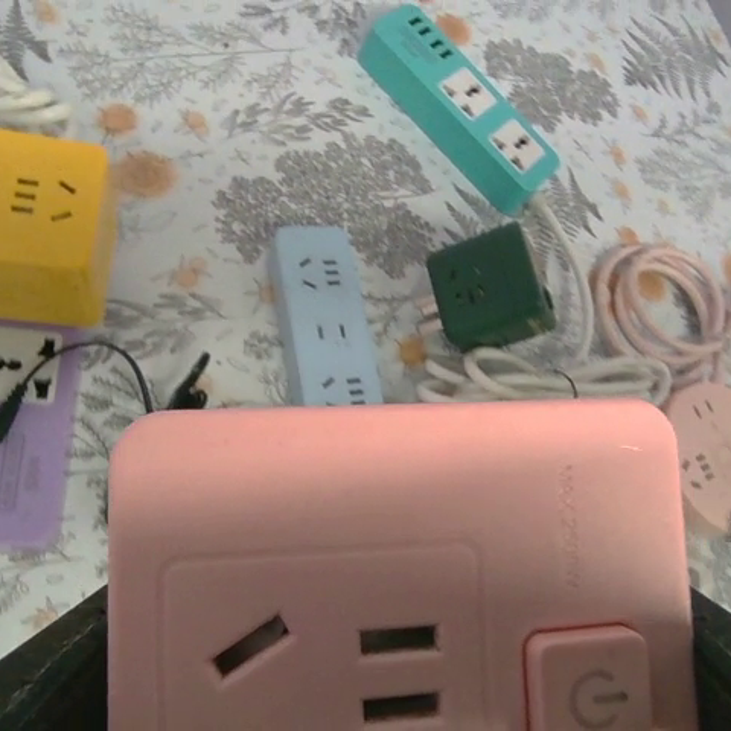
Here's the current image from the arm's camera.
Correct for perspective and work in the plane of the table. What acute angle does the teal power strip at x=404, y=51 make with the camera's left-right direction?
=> 43°
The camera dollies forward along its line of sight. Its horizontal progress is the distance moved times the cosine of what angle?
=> 62°
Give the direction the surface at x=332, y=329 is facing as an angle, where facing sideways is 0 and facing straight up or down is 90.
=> 89°
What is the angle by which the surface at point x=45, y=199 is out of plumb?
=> 87°
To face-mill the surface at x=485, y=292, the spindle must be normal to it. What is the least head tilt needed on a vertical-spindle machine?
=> 46°
